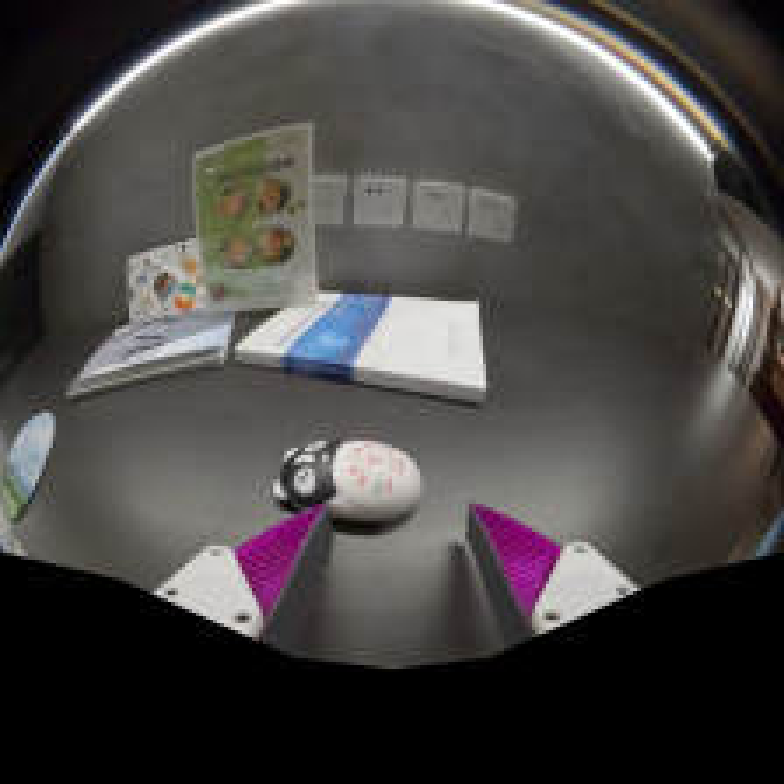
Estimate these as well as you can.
Measure the width of the mouse from the image.
Options: 2.4 centimetres | 4.5 centimetres
4.5 centimetres
